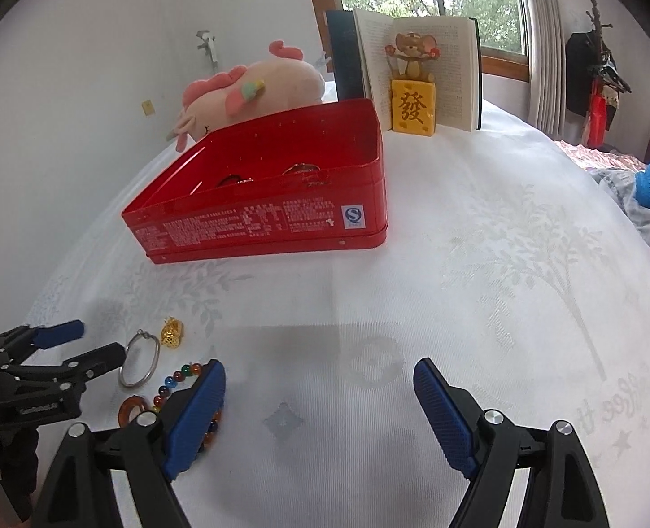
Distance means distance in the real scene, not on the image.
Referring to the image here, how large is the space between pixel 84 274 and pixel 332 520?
0.443m

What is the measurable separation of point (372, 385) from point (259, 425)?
6.5cm

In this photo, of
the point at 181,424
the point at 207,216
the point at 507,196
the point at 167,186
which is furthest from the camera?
the point at 167,186

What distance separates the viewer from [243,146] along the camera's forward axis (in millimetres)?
388

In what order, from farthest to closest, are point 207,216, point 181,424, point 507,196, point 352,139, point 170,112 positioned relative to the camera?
point 170,112, point 352,139, point 507,196, point 207,216, point 181,424

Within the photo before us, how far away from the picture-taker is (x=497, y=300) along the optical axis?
0.151 m

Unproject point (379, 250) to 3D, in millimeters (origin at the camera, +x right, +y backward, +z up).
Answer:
(41, -205, 11)

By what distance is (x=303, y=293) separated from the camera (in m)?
0.188

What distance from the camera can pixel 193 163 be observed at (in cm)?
33.5

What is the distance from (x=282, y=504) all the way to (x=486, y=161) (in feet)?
1.256

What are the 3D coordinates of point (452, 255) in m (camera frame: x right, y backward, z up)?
(0.093, -0.187, 0.008)

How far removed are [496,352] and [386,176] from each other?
0.712ft

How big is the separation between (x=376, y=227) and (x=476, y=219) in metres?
0.094

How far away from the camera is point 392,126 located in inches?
15.61

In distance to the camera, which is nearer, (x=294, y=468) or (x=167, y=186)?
(x=294, y=468)

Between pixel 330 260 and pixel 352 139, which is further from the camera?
pixel 352 139

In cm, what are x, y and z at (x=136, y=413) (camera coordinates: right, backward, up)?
(-12.9, -13.5, -9.9)

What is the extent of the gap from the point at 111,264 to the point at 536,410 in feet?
1.464

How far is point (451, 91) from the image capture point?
35.3cm

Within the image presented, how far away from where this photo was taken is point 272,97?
42.3 cm

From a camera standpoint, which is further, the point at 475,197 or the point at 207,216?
the point at 475,197

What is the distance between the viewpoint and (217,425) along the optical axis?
0.127m

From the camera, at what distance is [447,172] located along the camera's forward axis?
0.277 metres
